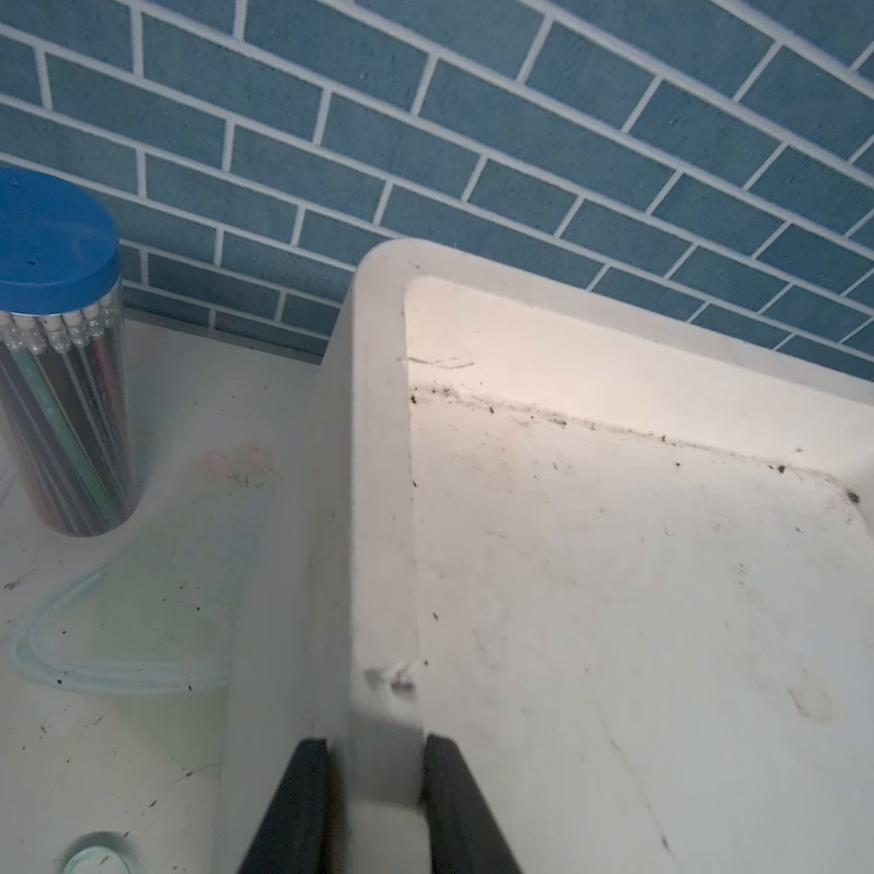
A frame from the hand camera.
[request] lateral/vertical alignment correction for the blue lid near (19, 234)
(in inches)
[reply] Left 5.5 inches, then up 3.1 inches
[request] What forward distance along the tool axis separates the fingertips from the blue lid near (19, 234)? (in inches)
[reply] Roughly 5.9 inches
